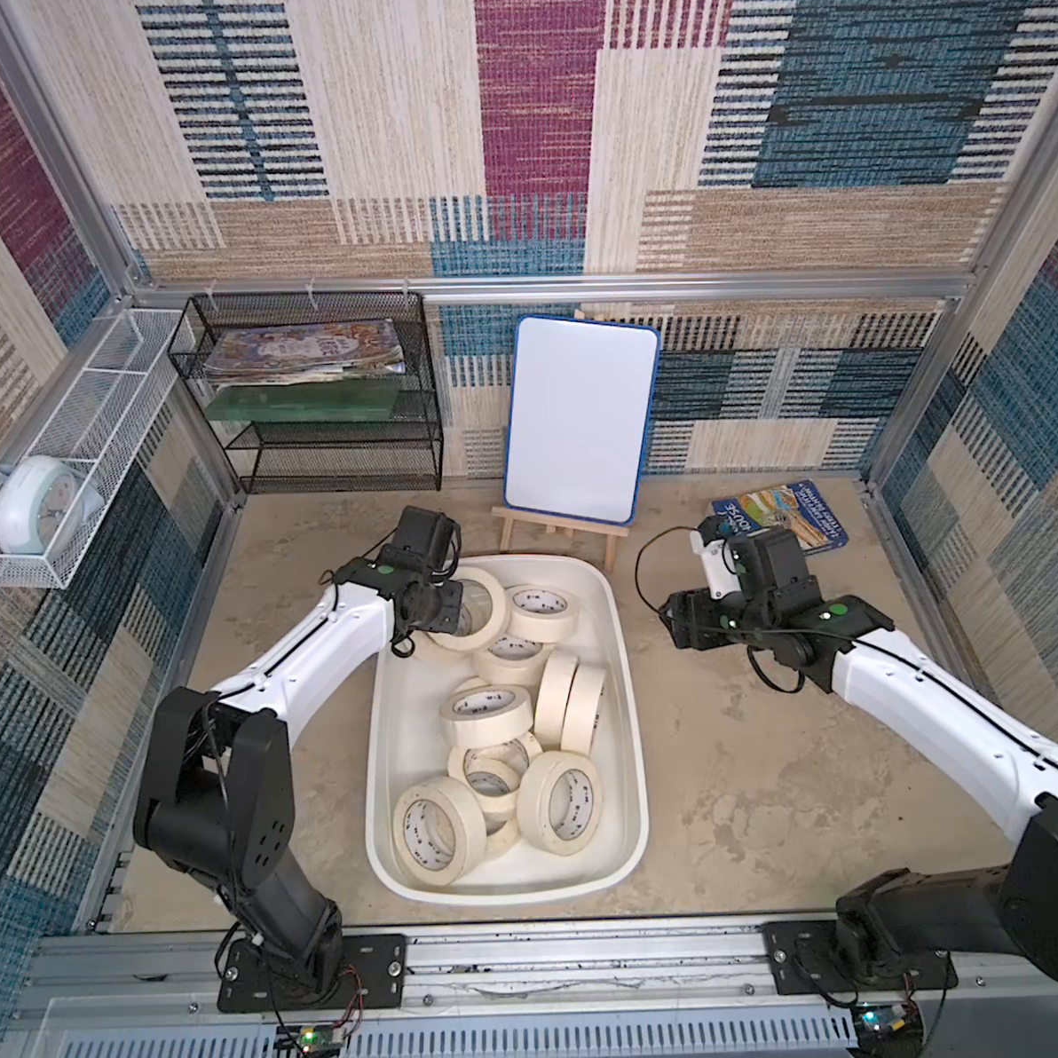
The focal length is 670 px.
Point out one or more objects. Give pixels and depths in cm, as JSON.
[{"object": "flat tape roll", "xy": [497, 713], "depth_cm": 82.0}, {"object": "white round alarm clock", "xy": [38, 508], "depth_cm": 63.1}, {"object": "colourful book on shelf", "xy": [326, 347], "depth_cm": 87.8}, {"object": "white board blue frame", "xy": [580, 406], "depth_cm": 101.3}, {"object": "small wooden easel", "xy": [611, 532], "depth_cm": 105.8}, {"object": "tape roll", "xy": [495, 770], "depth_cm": 85.5}]
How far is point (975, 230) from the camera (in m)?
0.93
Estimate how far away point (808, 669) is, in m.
0.60
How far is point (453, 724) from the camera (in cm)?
81.2
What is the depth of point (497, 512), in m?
1.10
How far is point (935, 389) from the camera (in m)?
1.10
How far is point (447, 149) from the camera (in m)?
0.83
